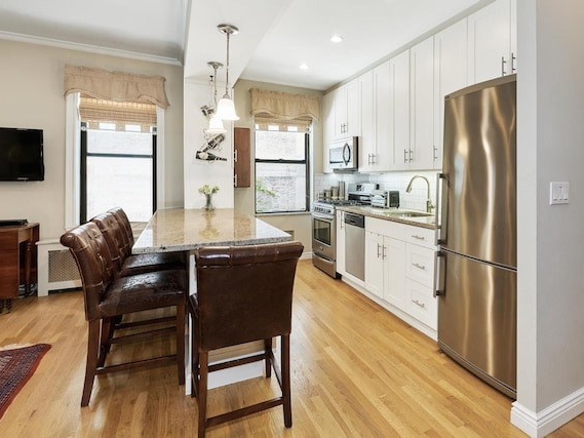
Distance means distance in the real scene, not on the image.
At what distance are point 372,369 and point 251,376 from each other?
79 centimetres

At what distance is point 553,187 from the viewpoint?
1.60 meters

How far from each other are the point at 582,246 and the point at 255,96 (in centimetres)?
408

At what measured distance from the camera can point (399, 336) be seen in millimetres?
2701

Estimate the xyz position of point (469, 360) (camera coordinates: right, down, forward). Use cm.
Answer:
(115, 92, 212)

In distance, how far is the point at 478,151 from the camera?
6.52 ft

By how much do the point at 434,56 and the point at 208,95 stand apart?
2.39m

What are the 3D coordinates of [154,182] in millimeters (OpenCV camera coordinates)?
(-1704, -460, 4241)

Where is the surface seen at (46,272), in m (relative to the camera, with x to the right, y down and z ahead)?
(-2.63, 0.57, 3.71)

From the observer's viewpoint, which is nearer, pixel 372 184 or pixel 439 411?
pixel 439 411

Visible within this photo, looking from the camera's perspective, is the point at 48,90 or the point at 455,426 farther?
the point at 48,90

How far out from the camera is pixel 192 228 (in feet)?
7.59

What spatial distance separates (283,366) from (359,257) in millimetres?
2213

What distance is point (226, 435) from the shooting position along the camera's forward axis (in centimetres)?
167

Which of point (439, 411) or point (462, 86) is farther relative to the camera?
point (462, 86)

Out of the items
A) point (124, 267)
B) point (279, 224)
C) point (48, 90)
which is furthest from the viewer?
point (279, 224)

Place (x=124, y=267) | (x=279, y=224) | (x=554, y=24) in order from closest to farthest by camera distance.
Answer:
(x=554, y=24), (x=124, y=267), (x=279, y=224)

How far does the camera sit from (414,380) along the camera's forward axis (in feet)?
6.86

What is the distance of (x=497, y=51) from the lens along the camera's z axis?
8.02 feet

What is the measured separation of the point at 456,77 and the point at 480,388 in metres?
2.40

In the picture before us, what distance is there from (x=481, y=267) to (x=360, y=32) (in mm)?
2518

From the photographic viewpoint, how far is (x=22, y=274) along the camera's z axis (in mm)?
3610

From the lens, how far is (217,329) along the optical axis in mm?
1527
